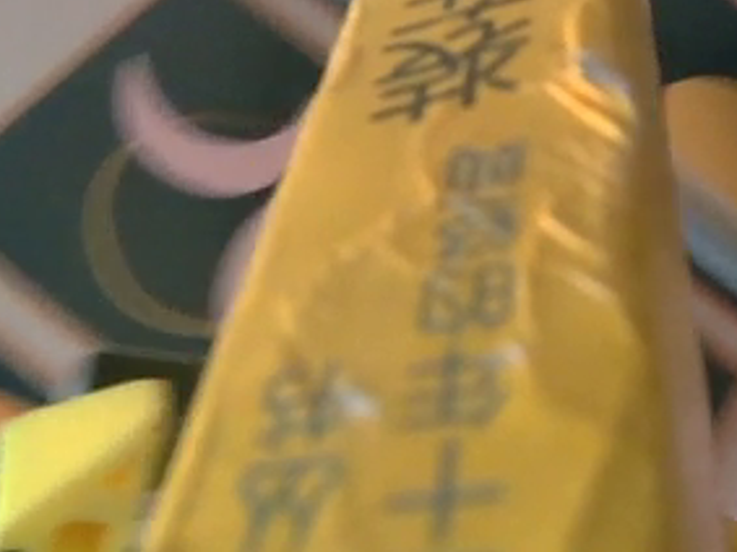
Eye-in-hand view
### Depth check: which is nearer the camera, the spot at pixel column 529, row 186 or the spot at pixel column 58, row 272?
The spot at pixel column 529, row 186 sits closer.

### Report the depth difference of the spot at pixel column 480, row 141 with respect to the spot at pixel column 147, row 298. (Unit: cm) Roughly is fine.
Just about -76 centimeters.

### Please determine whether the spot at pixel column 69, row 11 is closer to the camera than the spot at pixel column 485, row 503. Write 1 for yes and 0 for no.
0

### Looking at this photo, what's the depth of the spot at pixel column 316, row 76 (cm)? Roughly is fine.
It's about 89 centimeters away.

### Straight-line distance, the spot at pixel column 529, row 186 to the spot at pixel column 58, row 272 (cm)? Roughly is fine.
About 79 centimeters.

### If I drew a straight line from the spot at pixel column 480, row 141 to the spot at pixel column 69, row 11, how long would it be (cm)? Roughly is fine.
Around 88 centimeters.

